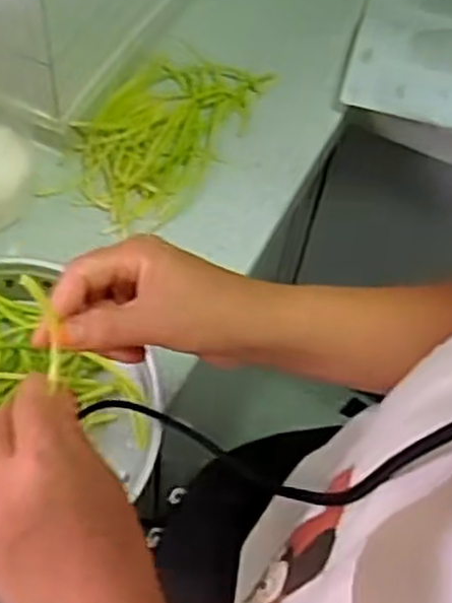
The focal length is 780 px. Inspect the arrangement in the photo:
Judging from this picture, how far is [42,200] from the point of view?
758 millimetres

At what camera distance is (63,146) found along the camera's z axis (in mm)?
794

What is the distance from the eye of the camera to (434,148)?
34.97 inches

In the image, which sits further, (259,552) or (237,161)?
(237,161)

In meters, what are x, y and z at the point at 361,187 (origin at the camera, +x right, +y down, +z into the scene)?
(0.172, -0.149, 1.012)

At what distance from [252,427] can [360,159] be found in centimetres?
46.5

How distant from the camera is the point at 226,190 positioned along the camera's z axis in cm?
79.3

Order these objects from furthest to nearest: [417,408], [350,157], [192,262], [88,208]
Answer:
[350,157], [88,208], [192,262], [417,408]

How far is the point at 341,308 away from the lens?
1.435 ft

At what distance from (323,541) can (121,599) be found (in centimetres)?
9.1

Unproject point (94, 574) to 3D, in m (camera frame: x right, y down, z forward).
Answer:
(-0.057, 0.116, 0.351)

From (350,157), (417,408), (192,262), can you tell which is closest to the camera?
(417,408)

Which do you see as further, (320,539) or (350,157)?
(350,157)

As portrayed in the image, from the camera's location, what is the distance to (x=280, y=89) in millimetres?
875

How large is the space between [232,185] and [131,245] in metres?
0.394

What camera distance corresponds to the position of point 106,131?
785mm

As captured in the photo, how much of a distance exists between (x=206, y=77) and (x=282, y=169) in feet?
0.510

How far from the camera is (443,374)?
34.7cm

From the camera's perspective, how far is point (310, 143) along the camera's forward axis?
2.772 feet

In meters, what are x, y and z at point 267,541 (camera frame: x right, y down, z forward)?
(0.021, 0.127, 0.444)

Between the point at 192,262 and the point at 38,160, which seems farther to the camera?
the point at 38,160

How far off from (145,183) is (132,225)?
0.159ft

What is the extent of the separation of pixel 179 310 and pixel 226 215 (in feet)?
1.248
